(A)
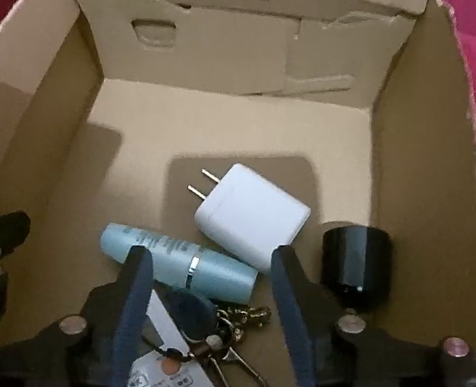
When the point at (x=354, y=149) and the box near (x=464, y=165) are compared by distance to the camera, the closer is the box near (x=464, y=165).
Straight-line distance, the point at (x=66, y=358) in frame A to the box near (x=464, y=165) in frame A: 5.4 inches.
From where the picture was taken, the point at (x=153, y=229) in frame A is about 8.5 inches away.
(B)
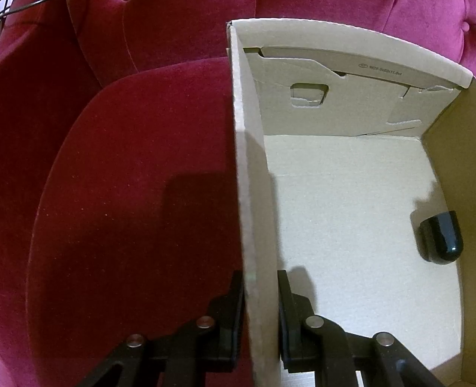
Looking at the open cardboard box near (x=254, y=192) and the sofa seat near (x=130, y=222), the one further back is the sofa seat.
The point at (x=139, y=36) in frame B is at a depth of 10.4 inches.
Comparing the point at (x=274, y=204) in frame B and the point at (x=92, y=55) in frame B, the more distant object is the point at (x=92, y=55) in frame B.
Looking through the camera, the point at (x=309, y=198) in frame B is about 7.2 inches away.
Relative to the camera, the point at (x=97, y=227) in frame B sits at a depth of 7.5 inches.
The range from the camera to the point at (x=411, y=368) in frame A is 2.7 inches.
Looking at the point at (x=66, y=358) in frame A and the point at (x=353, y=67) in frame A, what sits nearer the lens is the point at (x=66, y=358) in frame A.
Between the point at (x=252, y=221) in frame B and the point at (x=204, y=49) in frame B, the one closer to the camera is the point at (x=252, y=221) in frame B.
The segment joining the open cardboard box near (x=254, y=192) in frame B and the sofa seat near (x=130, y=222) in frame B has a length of 6.1 inches.
